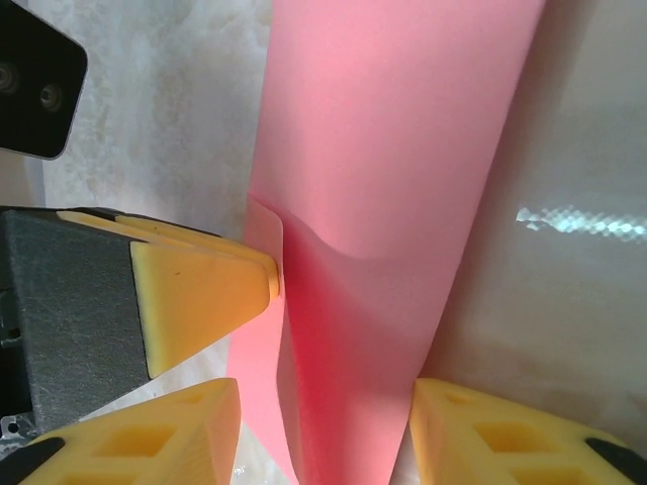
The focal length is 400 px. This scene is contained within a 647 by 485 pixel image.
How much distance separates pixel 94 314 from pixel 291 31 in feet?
0.311

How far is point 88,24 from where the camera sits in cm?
28.7

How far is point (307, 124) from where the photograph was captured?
117mm

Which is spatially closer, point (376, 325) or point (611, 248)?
point (611, 248)

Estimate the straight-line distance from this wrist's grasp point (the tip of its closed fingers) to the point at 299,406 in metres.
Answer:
0.042

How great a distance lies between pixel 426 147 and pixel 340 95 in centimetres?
3.2

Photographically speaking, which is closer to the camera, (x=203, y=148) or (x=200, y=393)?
(x=200, y=393)

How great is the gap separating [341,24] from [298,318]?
8.5 centimetres

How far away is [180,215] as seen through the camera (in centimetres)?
19.4

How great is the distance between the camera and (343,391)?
0.367ft

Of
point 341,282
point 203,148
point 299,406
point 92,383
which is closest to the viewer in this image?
point 92,383

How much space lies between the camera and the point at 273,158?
5.19 inches

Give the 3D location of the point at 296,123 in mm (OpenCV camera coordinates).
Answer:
(-8, -38, 121)

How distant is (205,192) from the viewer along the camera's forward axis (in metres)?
0.172

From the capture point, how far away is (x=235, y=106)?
147 millimetres

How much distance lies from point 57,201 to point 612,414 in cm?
53.9

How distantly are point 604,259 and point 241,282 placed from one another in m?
0.076

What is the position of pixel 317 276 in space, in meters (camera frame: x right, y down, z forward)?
(-0.002, 0.009, 0.117)

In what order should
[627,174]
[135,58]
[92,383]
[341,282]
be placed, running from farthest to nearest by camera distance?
[135,58], [341,282], [92,383], [627,174]

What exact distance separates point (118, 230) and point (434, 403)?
7.4 centimetres

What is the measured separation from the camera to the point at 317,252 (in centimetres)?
11.6

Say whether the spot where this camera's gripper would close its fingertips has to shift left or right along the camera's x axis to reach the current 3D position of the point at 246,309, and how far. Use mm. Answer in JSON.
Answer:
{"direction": "left", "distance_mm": 20}

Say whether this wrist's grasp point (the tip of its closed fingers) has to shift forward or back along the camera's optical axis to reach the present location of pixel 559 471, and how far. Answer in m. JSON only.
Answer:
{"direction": "back", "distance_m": 0.037}

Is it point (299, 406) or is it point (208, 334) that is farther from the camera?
point (299, 406)

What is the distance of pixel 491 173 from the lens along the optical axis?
79 millimetres

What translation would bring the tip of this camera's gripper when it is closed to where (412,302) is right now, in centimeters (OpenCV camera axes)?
(2.1, -2.2, 0.2)

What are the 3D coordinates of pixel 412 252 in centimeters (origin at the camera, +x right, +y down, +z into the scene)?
(2.1, 0.1, 9.4)
